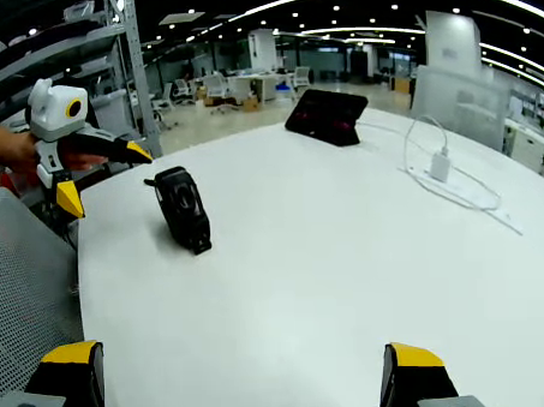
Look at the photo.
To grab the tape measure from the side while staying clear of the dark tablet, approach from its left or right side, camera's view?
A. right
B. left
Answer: B
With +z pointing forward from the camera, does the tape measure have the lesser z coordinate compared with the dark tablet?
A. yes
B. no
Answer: A
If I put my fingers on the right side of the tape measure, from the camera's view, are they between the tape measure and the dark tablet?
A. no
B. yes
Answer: B
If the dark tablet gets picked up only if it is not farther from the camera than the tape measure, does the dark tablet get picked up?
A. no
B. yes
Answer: A
